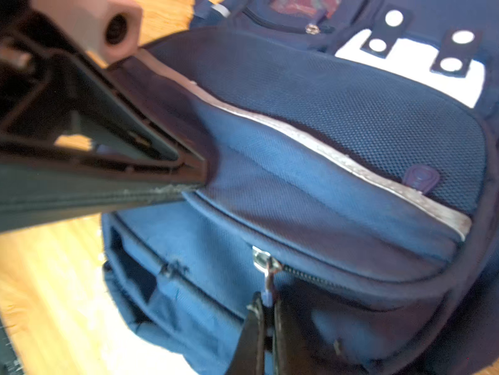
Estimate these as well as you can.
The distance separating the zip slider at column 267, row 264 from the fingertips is 0.020 m.
